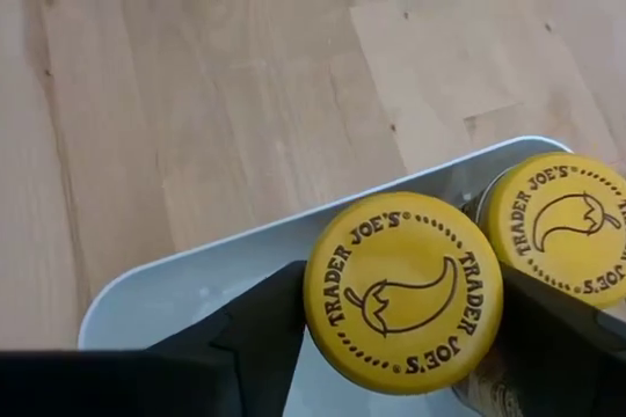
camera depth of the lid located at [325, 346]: 8.4 cm.
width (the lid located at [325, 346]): 4.6 cm.
